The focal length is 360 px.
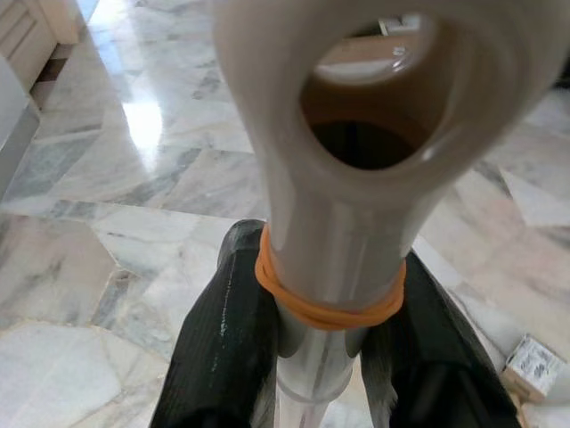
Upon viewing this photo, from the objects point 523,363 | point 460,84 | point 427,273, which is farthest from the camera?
point 523,363

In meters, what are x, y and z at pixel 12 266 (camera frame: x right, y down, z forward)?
(-0.762, 0.148, 1.010)

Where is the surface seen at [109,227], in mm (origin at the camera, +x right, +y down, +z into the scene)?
(-534, 45, 1096)

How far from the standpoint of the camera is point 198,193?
118.8cm

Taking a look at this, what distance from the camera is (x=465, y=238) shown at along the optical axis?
3.405 ft

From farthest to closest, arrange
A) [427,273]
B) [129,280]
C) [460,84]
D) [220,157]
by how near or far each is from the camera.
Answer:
[220,157], [129,280], [427,273], [460,84]

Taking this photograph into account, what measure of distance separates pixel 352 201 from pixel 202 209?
1103 mm

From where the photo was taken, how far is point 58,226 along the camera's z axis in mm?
1103

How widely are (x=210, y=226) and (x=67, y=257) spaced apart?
1.334ft

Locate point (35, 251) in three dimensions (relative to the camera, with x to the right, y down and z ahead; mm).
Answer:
(-722, 112, 1042)

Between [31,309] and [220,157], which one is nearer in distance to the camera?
[31,309]

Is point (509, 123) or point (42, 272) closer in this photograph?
point (509, 123)

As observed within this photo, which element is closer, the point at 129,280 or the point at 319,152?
the point at 319,152

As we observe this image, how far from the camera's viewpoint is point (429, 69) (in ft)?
0.217

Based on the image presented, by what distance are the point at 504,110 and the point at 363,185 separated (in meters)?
0.026

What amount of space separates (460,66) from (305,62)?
26mm

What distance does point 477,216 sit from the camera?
109.3 centimetres

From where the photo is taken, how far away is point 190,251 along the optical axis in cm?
103.0

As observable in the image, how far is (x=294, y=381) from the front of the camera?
0.093 meters

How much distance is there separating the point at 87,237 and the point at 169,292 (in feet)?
1.114

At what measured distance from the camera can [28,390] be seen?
80.4cm

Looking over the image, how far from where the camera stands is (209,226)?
1.092 metres

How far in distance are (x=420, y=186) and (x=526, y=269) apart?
1.098m
